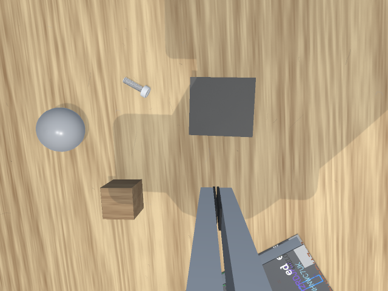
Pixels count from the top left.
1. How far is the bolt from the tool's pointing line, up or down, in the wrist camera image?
Looks like 4.5 cm up.
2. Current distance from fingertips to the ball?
Looks like 16.2 cm.
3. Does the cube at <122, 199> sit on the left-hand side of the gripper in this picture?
Yes.
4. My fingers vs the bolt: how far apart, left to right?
7.0 cm to the left, more or less.
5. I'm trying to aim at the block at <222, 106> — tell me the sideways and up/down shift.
Move 0.7 cm to the right and 3.9 cm up to align with the block at <222, 106>.
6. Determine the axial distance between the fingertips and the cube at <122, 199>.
7.9 cm from the fingertips.
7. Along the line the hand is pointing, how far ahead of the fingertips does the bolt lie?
I'd say 12.2 cm.
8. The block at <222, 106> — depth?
20.4 cm from the camera.
